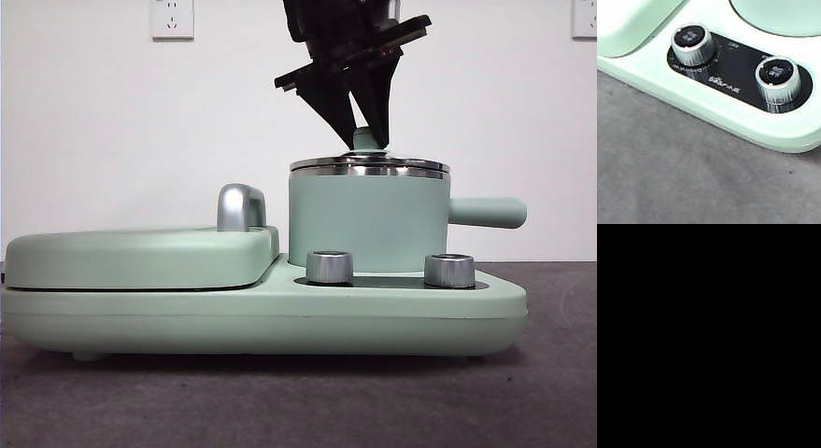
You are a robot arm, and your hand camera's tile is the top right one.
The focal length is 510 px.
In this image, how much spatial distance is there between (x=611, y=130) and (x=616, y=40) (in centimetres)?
8.9

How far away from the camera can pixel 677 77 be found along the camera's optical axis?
423mm

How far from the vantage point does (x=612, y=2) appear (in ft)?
1.460

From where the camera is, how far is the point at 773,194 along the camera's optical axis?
1.315ft

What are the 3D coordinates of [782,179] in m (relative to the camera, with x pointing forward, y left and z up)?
(0.406, -0.058, -0.054)

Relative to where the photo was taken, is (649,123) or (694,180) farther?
(649,123)

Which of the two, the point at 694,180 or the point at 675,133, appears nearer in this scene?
the point at 694,180

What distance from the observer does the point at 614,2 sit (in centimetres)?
44.4

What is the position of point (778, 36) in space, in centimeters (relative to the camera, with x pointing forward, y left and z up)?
(42.4, -5.9, 6.4)

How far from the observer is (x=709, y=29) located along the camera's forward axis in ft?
1.467

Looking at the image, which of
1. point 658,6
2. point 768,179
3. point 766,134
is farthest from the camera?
point 658,6

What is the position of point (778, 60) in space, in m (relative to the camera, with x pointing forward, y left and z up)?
(0.384, -0.053, 0.040)

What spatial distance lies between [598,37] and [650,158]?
0.112 meters

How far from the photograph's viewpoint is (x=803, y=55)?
404 mm

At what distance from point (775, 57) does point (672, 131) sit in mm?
125

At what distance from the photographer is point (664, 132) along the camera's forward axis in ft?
1.513

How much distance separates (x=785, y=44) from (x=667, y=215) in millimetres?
167

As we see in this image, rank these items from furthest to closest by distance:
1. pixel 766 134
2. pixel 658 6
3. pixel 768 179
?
pixel 658 6 → pixel 768 179 → pixel 766 134

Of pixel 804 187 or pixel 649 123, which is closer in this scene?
pixel 804 187

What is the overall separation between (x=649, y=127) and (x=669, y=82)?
0.208ft

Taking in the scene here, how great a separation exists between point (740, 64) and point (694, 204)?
0.385ft

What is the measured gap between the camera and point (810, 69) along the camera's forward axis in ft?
1.296

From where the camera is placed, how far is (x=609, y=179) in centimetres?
44.7
